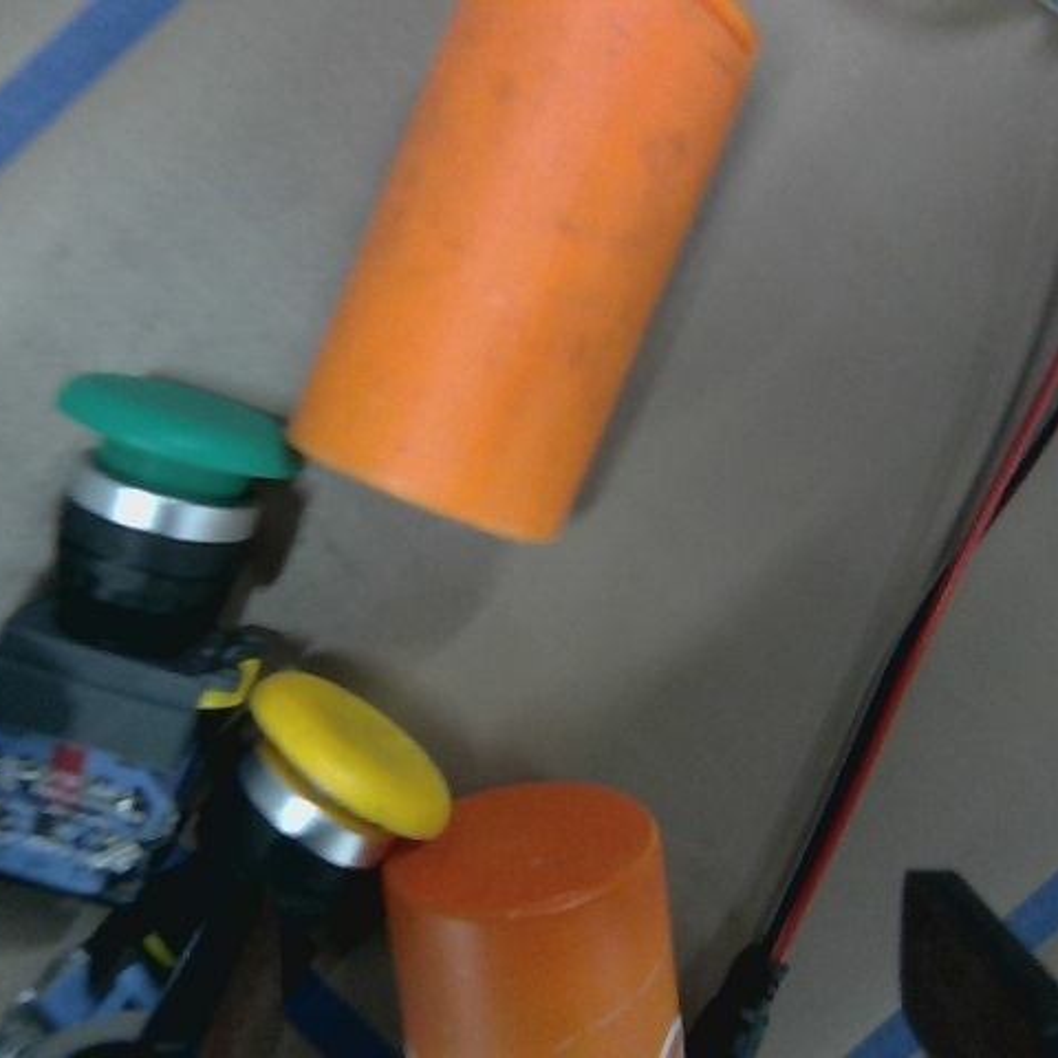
Which side of the plain orange cylinder at (571, 120) is the green-capped button at (184, 441) on, left or right?

left

If you faced the camera, which of your ears, right or left, would be nearer to the green-capped button at (184, 441)?

right

Pulling a blind down over this picture from the top, which disappears first: the plain orange cylinder at (571, 120) or the green-capped button at (184, 441)?

the plain orange cylinder

